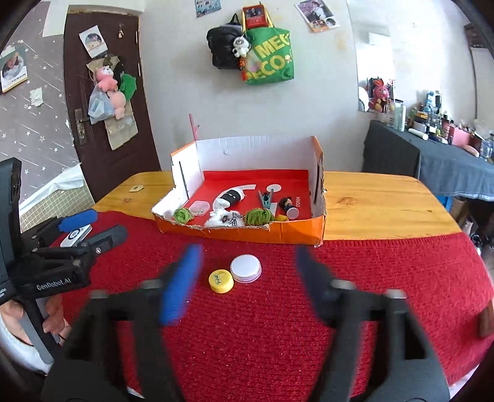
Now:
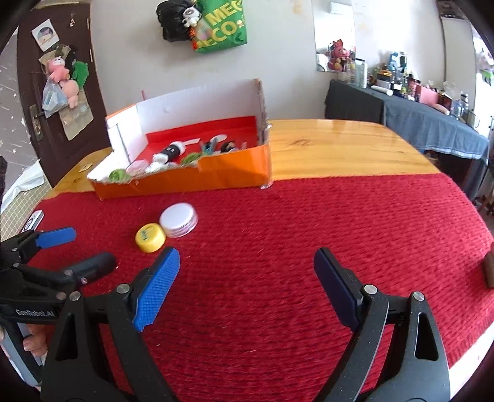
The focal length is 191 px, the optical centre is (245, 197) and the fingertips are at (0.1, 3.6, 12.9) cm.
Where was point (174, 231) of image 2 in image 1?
[242, 278]
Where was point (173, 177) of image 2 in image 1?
[244, 232]
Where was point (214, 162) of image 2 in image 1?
[282, 226]
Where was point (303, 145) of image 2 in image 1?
[348, 204]
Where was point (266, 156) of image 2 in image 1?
[323, 225]
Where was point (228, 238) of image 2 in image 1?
[287, 289]
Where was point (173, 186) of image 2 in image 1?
[240, 237]
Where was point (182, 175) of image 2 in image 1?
[252, 232]
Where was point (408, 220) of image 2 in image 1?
[423, 281]
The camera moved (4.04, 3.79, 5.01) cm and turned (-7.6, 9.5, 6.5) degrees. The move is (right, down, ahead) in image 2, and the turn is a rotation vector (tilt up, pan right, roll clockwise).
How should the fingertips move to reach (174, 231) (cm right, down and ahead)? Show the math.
In image 1: (242, 278)
Lens distortion: too large to triangulate
Estimated depth ≈ 17.6 cm
Right of the camera ≈ -7.0 cm
Down from the camera ≈ 3.4 cm
From the fingertips = (right, down, depth) - fingertips = (-7.0, 3.4, 17.6) - (0.1, 3.6, 12.9) = (-7.1, -0.2, 4.7) cm
Is that point where the fingertips would close? no
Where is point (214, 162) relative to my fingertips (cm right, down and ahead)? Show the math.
In image 1: (282, 226)
Lens distortion: small
With the camera's turn undone = (282, 226) rotated by (7.6, -9.5, -6.5) degrees = (251, 198)
Shift in x = 251 - 214 = 37 px
Pixels from centre = 251 - 245 = 6 px
Depth = (focal length · move right - pixels from centre · move ahead) / shift = (191 · 4.04 - 6 · 5.01) / 37 = (771.64 - 30.06) / 37 = 741.58 / 37 = 20.0 cm
Right of the camera = (x - centre x) · depth / focal length = (214 - 245) · 20.0 / 191 = -3.2 cm
Down from the camera = (y - centre y) · depth / focal length = (162 - 197) · 20.0 / 191 = -3.7 cm
From the fingertips = (right, down, depth) - fingertips = (-3.2, -3.7, 20.0) - (0.1, 3.6, 12.9) = (-3.3, -7.3, 7.1) cm
Is that point where the fingertips would close? no
